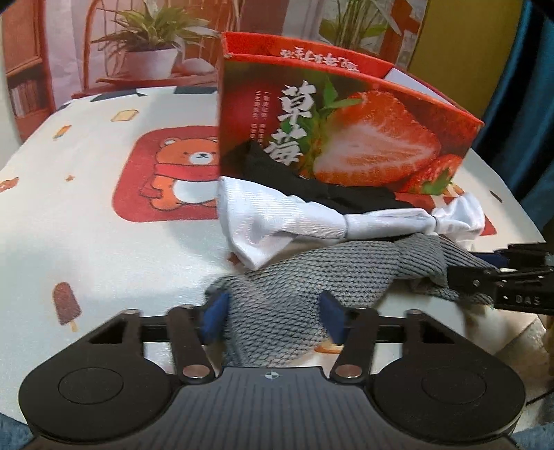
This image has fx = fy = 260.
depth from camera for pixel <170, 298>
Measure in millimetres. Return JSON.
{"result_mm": 160}
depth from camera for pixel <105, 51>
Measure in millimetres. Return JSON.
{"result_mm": 419}
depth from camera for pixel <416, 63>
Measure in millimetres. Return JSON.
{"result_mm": 545}
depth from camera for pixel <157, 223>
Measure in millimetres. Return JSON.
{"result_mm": 200}
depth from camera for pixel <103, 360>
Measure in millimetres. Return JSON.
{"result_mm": 55}
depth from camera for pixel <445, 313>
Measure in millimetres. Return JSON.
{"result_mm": 181}
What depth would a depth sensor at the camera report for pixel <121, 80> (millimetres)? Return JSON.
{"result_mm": 496}
